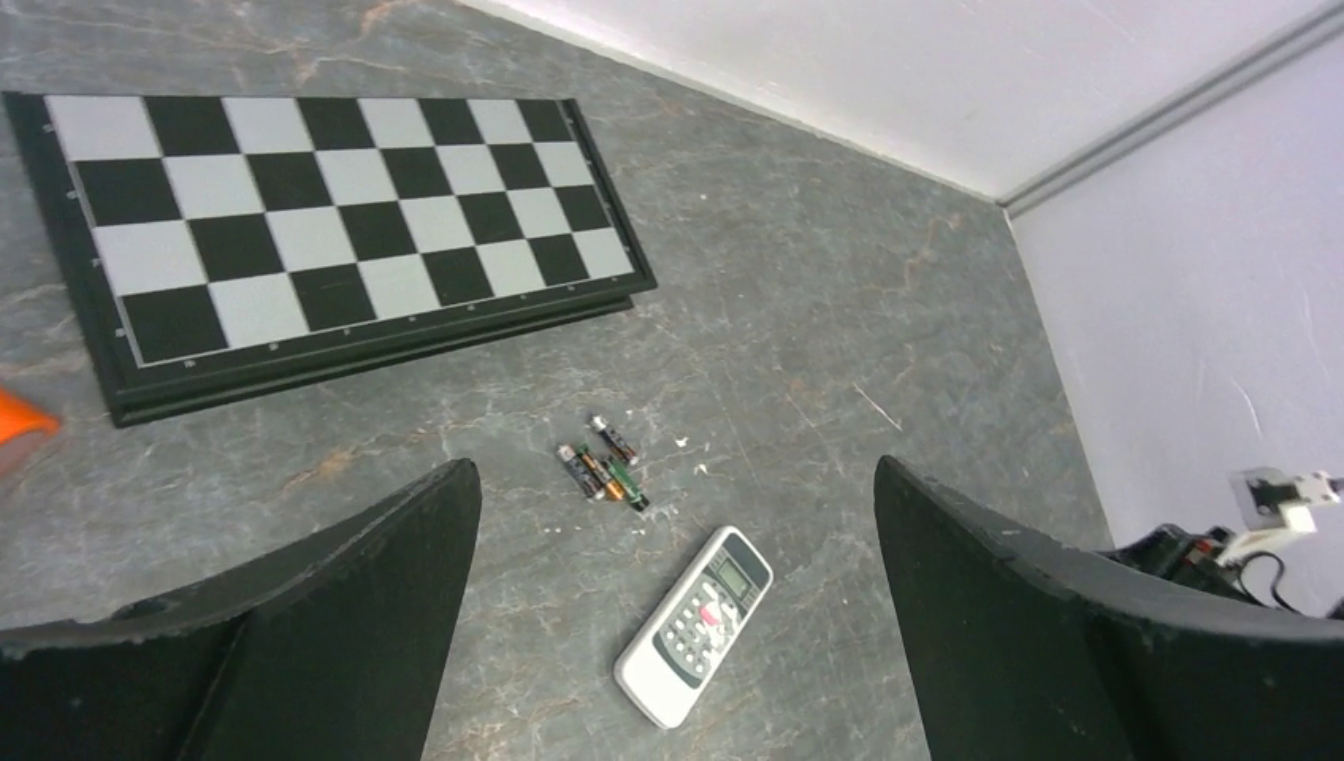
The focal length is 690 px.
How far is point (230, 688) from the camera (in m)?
0.065
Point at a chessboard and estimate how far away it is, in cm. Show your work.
Position in the image: (335, 238)
Edge pixels: (58, 261), (590, 137)
Size in the image = sqrt((590 - 58)^2 + (261 - 137)^2) = 546 px
Physical size ≈ 31.5 cm
Distance = focal length * physical size / size in the image = 690 * 31.5 / 546 = 39.8 cm
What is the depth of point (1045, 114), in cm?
80.9
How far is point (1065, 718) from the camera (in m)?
0.075
